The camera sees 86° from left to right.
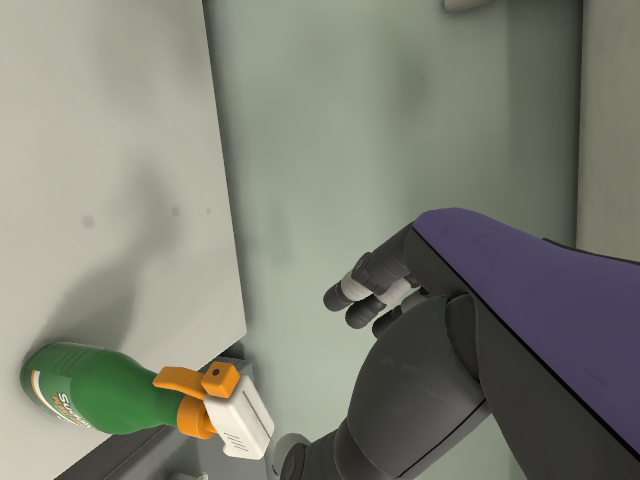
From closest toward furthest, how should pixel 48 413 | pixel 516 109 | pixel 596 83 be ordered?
1. pixel 48 413
2. pixel 596 83
3. pixel 516 109

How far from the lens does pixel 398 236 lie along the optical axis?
0.140 m

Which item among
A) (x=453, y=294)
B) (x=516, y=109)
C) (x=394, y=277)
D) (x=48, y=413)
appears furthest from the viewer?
(x=516, y=109)

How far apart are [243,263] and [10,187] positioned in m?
0.358

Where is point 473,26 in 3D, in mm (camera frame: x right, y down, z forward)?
(187, -260, 414)

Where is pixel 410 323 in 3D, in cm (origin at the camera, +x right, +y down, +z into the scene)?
(2.2, 2.0, 8.3)

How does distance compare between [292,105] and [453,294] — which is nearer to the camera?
[453,294]

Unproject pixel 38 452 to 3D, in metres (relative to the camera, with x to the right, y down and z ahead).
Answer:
(-0.252, 0.190, 0.304)

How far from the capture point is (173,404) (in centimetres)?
25.1

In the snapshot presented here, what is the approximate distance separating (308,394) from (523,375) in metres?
0.614

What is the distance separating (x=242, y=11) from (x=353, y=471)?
61.4 cm

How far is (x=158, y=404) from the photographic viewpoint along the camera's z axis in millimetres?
255

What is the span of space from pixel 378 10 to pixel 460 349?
50.2 cm

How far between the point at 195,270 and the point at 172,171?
140mm

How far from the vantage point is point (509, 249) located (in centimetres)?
7.9

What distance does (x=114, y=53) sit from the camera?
379mm

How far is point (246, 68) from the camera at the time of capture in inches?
21.25

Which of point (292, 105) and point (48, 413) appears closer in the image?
point (48, 413)

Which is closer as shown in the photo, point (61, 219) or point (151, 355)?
point (61, 219)

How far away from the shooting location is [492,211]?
44.4cm

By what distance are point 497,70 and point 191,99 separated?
15.98 inches

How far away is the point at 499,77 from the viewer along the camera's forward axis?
0.414 m

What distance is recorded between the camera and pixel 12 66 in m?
0.293
